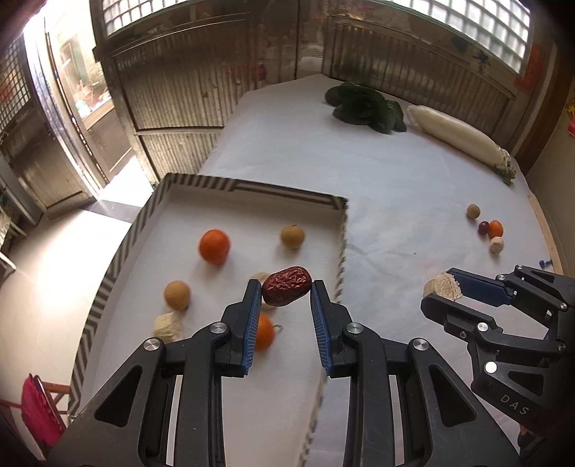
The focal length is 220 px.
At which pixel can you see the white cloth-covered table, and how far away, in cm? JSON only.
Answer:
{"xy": [377, 180], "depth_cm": 29.5}

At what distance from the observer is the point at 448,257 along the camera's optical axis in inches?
8.94

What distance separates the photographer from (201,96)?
25.00 inches

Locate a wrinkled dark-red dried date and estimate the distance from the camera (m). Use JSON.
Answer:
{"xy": [286, 286], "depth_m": 0.115}

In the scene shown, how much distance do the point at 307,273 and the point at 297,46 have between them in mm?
626

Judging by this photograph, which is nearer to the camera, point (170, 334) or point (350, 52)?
point (170, 334)

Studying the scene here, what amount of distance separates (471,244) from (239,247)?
31.9 centimetres

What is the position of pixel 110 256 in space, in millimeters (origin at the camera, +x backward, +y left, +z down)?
(-1076, 1095, 138)

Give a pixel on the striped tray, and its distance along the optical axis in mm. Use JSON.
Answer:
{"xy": [252, 189], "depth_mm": 244}

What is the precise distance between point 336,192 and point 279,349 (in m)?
0.199

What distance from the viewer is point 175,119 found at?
731 millimetres

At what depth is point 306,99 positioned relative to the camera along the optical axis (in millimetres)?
442

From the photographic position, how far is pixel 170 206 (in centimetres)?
25.8

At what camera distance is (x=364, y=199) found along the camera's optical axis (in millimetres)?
274

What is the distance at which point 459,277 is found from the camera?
0.122 metres

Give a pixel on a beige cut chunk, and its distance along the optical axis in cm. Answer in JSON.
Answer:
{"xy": [443, 286], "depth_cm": 12.0}

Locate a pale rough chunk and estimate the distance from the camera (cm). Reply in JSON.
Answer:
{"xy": [167, 327], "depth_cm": 15.5}

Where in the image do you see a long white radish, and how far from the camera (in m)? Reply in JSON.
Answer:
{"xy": [460, 135], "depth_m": 0.338}

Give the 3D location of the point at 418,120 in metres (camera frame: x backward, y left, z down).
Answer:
(-0.375, -0.294, -0.251)

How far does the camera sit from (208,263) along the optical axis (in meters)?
0.218

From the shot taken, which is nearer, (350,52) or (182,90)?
(350,52)

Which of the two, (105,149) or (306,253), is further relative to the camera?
(105,149)

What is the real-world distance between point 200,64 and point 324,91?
1.400 feet
